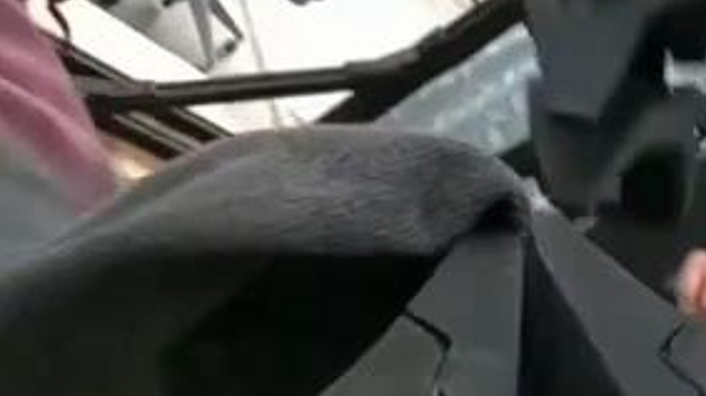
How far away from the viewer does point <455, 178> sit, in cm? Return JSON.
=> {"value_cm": 10.3}
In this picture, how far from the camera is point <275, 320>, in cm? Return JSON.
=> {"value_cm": 12.2}
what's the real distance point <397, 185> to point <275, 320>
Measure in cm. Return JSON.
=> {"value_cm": 3.1}
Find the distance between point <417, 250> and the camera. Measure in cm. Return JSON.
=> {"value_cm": 10.1}
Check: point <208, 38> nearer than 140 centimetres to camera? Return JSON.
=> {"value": false}
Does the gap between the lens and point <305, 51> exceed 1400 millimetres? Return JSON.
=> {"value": true}
